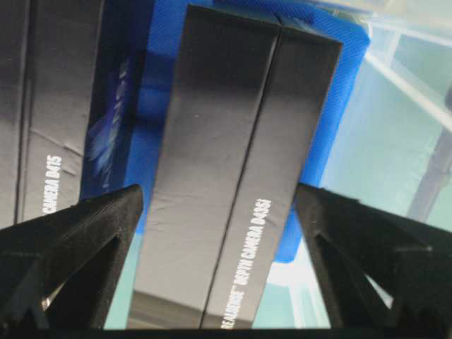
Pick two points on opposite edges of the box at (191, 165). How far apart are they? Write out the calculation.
True span ≈ 2.9 cm
Opposite edges: (159, 159), (240, 175)
Span in the image = √((240 − 159)² + (175 − 159)²) = 83 px
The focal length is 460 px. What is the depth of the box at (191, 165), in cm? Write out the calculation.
Distance = focal length × true span ÷ span in the image = 460 × 2.9 ÷ 83 = 16.1 cm
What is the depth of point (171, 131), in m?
0.16
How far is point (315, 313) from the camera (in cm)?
23.0
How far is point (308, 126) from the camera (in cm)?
15.6
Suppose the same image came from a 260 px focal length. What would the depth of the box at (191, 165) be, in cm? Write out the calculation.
Distance = focal length × true span ÷ span in the image = 260 × 2.9 ÷ 83 = 9.1 cm
